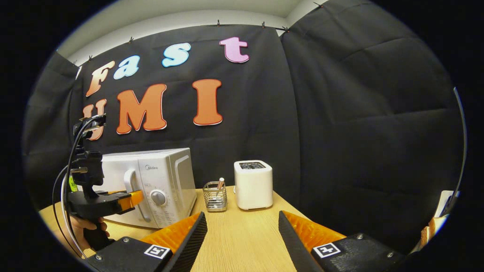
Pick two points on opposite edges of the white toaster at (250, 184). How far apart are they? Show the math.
Actual size: about 11.7 cm
Edge pixels: (235, 185), (272, 184)
Apparent size = sqrt((272 - 235)^2 + (185 - 184)^2) = 37 px
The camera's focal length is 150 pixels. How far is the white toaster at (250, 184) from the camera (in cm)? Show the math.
Distance = focal length * actual size / apparent size = 150 * 11.7 / 37 = 47.4 cm
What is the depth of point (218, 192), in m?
0.46
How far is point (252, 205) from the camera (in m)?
0.45
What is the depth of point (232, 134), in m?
0.78
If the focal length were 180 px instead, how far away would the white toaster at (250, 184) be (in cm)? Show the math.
Distance = focal length * actual size / apparent size = 180 * 11.7 / 37 = 56.9 cm
